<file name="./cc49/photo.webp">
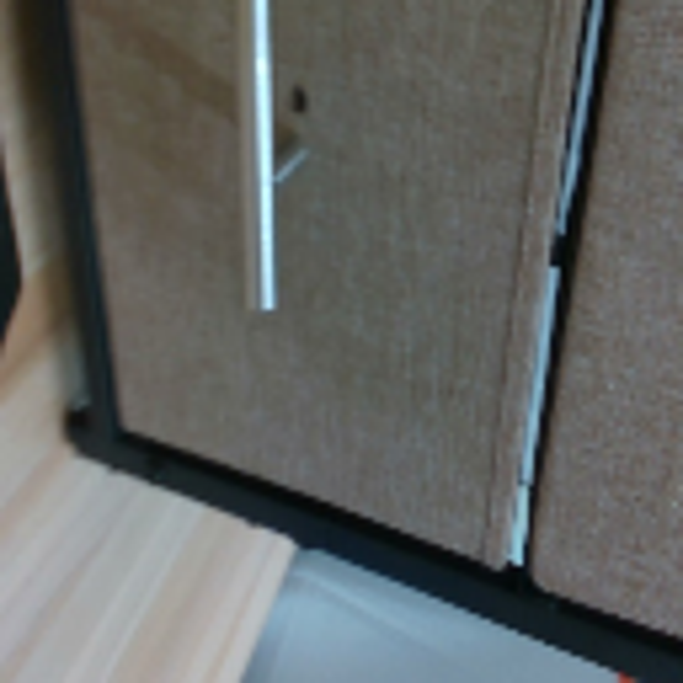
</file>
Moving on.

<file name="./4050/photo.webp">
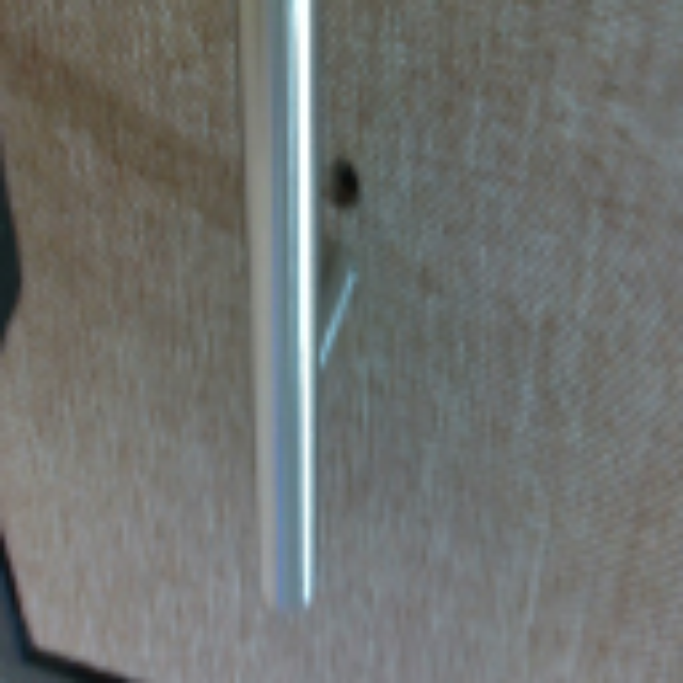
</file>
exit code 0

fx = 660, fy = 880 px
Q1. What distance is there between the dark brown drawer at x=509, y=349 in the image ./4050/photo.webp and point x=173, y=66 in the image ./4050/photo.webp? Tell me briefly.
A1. About 0.074 m, straight-line.

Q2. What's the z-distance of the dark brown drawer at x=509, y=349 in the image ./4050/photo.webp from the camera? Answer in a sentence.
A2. It's roughly 0.128 m from the lens.

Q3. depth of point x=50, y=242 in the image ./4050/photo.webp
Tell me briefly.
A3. Around 0.141 m.

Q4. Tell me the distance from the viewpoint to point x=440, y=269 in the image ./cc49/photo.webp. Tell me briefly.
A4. Estimated at 0.243 m.

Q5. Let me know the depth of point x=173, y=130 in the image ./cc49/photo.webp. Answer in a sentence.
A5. The camera is 0.259 m from point x=173, y=130 in the image ./cc49/photo.webp.

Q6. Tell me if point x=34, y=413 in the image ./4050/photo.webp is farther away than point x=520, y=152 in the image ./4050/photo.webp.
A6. Yes

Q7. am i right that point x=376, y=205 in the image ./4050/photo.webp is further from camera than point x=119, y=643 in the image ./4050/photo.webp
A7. No

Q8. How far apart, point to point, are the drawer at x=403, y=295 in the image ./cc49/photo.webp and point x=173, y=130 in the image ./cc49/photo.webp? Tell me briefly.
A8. Around 0.102 m, point to point.

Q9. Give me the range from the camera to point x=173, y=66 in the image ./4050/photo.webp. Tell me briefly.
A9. Roughly 0.120 m.

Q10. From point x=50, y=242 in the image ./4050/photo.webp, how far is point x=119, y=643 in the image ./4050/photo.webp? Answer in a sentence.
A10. My estimate is 0.096 m.

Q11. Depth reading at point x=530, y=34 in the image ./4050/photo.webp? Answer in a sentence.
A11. That's 0.106 m.

